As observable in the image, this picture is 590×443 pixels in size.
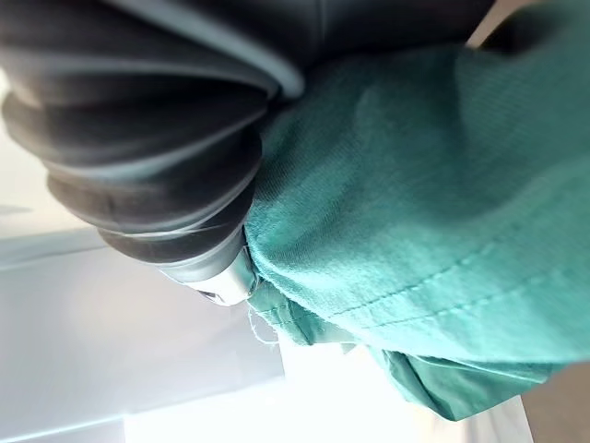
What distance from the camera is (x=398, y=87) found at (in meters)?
0.063

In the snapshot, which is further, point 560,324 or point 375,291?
point 375,291

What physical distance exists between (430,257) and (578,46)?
4.8 centimetres

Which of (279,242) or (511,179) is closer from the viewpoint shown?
(511,179)

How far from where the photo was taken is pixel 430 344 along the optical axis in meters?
0.075

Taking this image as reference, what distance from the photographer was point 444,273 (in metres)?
0.066

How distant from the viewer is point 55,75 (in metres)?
0.038

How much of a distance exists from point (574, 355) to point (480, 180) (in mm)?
48

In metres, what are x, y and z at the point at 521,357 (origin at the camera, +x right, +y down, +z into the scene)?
(0.056, 0.030, 0.066)

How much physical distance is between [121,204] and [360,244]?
58 mm

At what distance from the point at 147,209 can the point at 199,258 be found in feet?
0.066

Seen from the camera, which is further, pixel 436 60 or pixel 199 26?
pixel 436 60

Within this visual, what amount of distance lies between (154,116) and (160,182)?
15mm

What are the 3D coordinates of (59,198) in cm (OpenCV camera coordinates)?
(-5.2, -0.8, 6.4)

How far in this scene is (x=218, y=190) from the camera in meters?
0.067

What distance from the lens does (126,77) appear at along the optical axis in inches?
1.73

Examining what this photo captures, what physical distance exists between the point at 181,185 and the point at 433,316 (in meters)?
0.068

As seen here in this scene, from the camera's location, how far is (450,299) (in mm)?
68

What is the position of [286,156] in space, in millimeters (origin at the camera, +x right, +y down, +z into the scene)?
(0, -20, 74)

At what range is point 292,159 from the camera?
0.074 metres

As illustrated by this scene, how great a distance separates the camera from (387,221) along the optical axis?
0.218 ft
